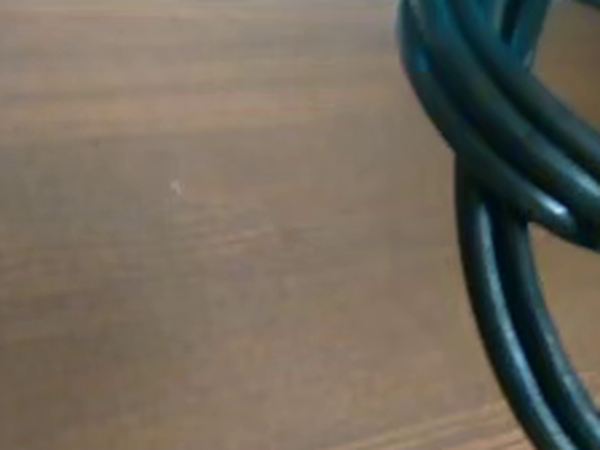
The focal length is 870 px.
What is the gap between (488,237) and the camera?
144 mm

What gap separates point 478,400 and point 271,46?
1.048ft

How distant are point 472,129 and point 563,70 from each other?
745mm

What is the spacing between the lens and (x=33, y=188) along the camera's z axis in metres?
0.52

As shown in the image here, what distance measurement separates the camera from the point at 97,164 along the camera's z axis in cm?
54.9

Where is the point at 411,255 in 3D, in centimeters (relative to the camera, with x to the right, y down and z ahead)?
(7.7, 2.1, 59.9)

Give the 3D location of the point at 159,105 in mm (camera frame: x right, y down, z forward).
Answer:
(-95, -82, 601)

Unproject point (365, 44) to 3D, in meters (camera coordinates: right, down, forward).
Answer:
(0.057, -0.156, 0.739)

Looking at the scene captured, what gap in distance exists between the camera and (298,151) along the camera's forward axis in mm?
624

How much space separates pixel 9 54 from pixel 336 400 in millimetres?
310

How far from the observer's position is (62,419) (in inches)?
17.35

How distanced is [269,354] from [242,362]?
0.02 metres

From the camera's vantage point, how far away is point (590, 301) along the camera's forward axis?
0.63 meters

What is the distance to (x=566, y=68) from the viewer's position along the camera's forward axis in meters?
0.84

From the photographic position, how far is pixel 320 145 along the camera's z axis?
634 millimetres

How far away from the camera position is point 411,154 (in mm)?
669
